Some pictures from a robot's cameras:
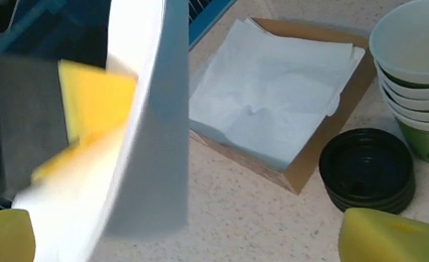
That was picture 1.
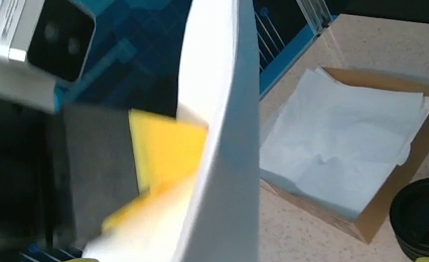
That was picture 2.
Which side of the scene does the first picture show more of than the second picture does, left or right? right
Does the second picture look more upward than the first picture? yes
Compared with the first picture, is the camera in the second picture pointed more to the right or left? left
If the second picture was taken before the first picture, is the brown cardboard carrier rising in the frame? yes
